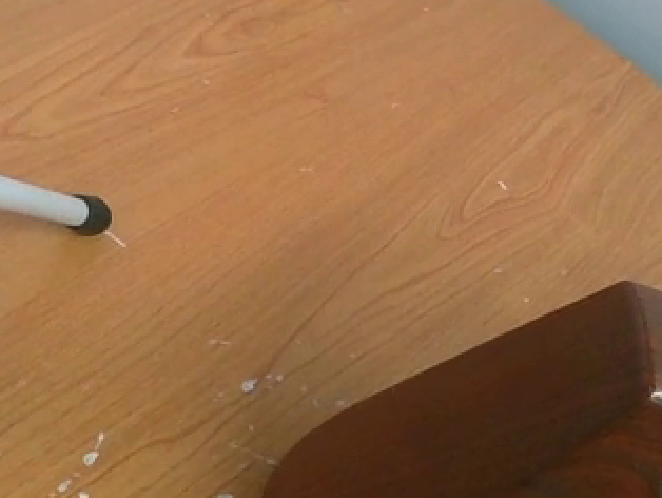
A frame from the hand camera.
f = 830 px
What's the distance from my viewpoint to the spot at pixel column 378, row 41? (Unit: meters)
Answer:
0.603 m
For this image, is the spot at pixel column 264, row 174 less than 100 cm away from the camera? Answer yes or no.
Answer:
yes
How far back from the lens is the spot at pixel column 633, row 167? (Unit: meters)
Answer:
0.616 m
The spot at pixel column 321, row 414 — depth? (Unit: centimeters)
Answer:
39.9 cm
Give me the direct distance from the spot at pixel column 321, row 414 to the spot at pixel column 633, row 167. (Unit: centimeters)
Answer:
34.1 cm
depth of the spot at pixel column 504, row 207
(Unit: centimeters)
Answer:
53.8 cm
